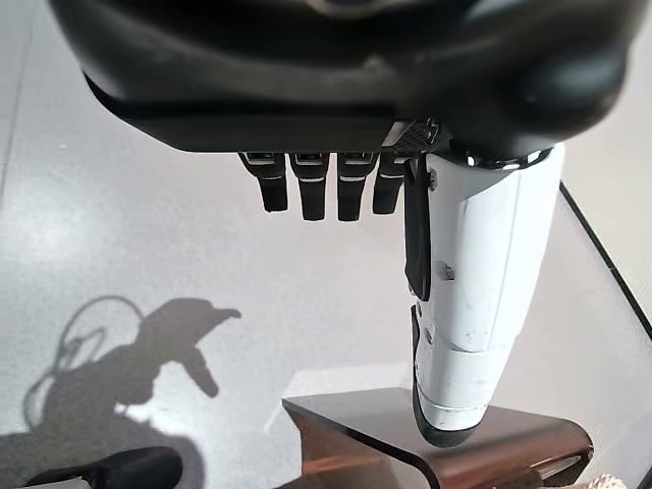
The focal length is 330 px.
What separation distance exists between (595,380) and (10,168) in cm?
168.7

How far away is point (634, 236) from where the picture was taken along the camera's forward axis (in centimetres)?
151.1

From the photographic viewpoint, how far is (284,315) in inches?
26.21

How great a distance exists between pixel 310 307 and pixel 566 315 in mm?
1064

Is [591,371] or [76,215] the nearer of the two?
[76,215]

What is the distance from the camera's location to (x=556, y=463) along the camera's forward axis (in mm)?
373

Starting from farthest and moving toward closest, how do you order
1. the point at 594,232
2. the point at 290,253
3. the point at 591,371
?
the point at 594,232 → the point at 591,371 → the point at 290,253

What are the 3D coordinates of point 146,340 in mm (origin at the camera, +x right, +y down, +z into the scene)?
(-303, 161, 531)

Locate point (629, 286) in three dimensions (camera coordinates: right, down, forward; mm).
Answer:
(1380, 218, 1547)

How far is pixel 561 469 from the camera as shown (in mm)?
381

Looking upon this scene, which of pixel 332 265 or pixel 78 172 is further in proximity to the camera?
pixel 332 265

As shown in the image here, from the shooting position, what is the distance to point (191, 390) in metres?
0.532

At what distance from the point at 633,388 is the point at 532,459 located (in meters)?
1.349

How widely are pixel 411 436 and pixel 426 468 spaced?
0.076m

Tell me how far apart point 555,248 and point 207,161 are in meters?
1.403

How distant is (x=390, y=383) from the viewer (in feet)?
2.361

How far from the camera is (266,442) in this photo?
1.812 ft

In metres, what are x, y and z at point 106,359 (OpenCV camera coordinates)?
(-0.343, 0.179, 0.496)

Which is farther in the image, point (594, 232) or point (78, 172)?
point (594, 232)

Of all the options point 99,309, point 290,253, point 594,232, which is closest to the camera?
point 99,309

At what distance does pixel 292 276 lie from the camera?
711 millimetres

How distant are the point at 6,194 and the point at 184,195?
263 millimetres

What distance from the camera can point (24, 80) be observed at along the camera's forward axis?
1.989ft
